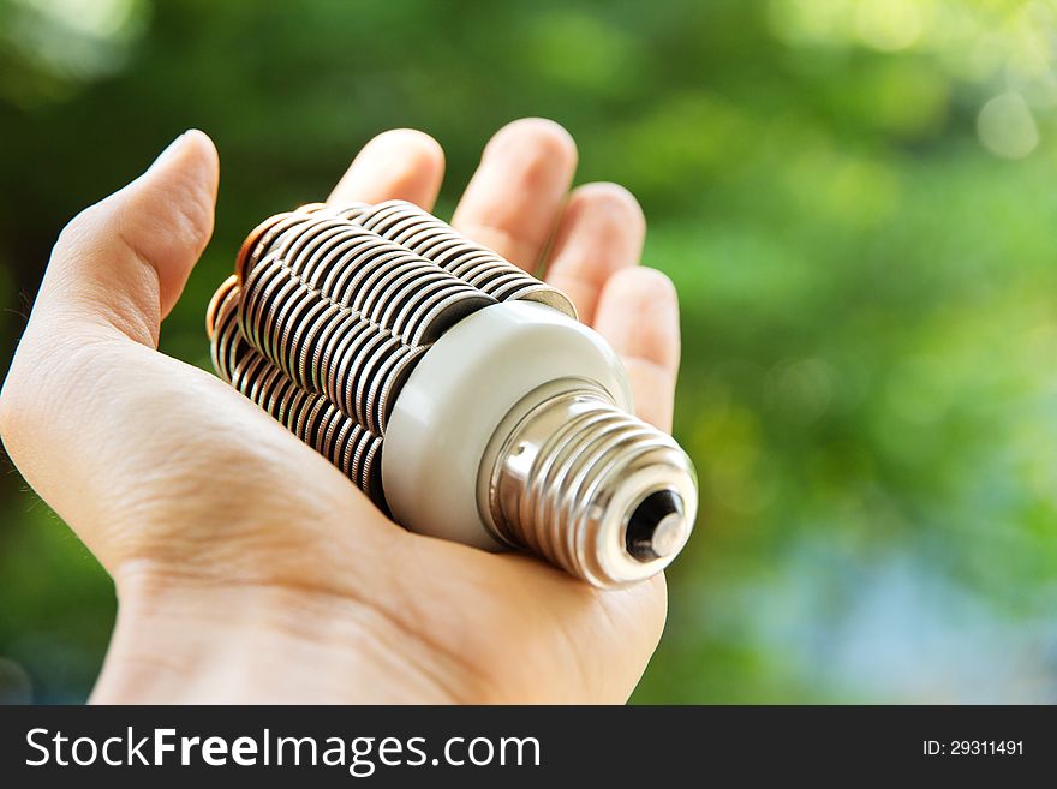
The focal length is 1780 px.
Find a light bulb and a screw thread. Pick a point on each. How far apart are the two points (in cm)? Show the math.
Light bulb: at (452, 388), depth ≈ 20.9 cm
Screw thread: at (592, 490), depth ≈ 19.8 cm
Offset across the image ≈ 2.0 cm
Depth offset = 20.9 - 19.8 = 1.1 cm
Distance = sqrt(offset across the image^2 + depth offset^2) = sqrt(2.0^2 + 1.1^2) = 2.3 cm
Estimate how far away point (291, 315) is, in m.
0.230
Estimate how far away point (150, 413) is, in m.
0.212
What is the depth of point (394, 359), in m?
0.215
